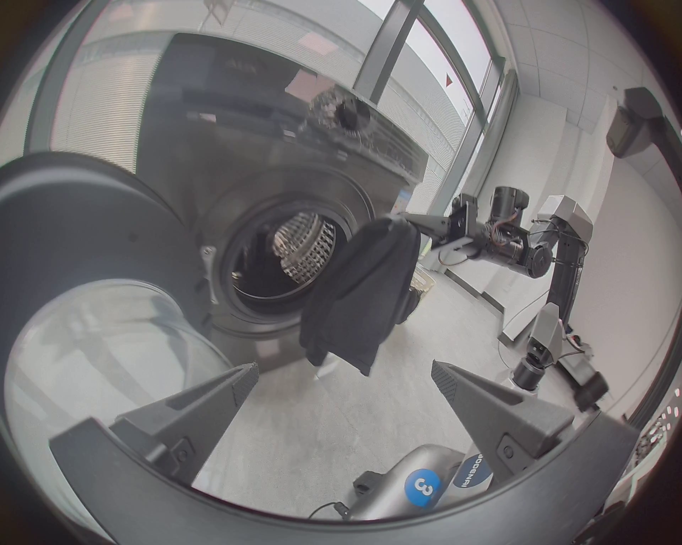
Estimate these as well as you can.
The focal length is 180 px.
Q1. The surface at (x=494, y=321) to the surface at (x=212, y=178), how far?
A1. 2649 millimeters.

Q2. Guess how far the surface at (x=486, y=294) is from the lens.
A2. 2163 millimeters.

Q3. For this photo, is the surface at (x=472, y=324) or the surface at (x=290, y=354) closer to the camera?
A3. The surface at (x=290, y=354).

